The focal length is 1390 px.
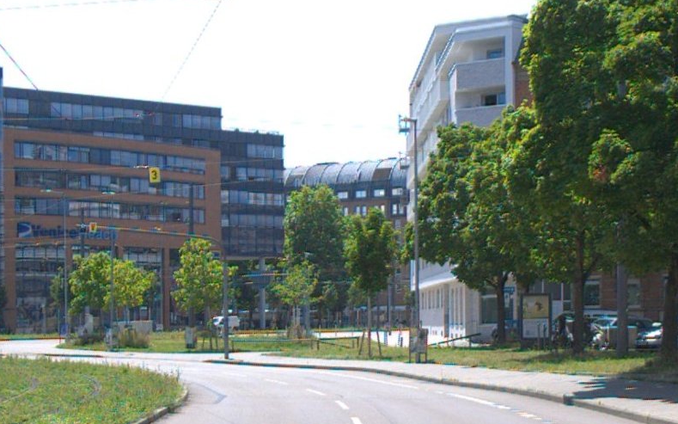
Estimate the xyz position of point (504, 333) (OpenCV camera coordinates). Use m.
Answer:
(8.63, 5.99, 71.99)

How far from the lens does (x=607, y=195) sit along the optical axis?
33.3 m

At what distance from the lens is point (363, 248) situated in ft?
194

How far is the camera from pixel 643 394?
1171 inches

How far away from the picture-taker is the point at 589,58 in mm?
37020

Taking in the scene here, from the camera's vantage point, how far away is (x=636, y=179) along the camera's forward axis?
29250mm

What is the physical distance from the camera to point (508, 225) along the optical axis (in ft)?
172

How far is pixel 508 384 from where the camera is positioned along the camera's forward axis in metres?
36.7

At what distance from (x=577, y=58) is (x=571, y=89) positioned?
3031mm

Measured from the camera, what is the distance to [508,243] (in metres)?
50.9

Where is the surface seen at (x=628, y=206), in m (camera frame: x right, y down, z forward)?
(7.19, -0.12, 34.65)

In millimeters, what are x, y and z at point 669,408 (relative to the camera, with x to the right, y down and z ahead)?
(6145, 3470, 25697)

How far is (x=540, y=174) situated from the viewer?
1297 inches

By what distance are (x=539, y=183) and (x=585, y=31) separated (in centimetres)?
346
